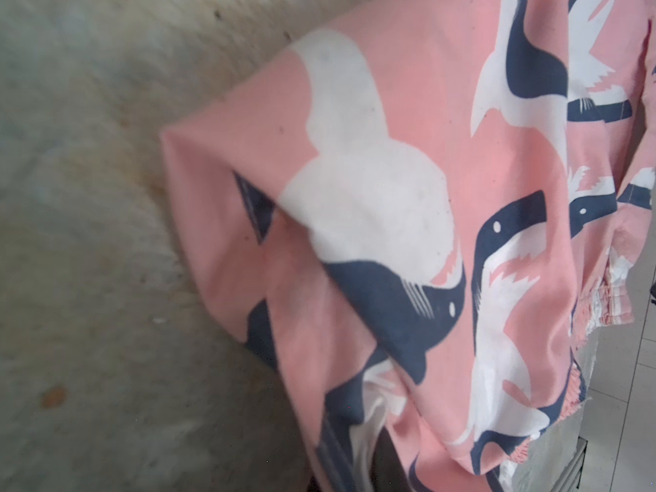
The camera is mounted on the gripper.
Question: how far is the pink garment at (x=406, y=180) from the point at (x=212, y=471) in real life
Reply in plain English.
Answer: About 7.8 cm.

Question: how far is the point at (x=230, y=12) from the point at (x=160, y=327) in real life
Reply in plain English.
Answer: About 6.0 cm.

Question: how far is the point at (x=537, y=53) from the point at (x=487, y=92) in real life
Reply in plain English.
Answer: About 3.4 cm.

